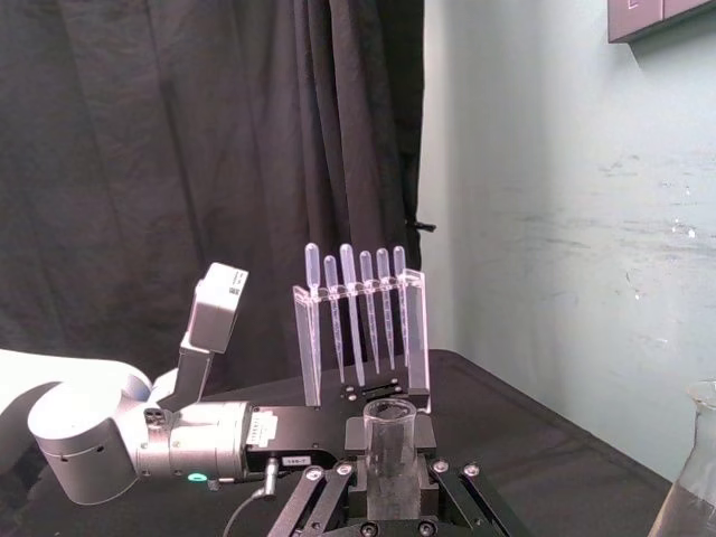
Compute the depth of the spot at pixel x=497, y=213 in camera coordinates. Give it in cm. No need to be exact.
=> The spot at pixel x=497, y=213 sits about 103 centimetres away.
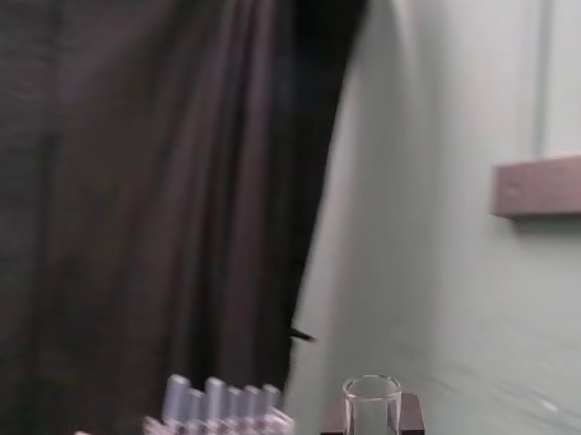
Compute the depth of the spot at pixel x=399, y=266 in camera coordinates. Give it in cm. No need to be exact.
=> The spot at pixel x=399, y=266 sits about 93 centimetres away.
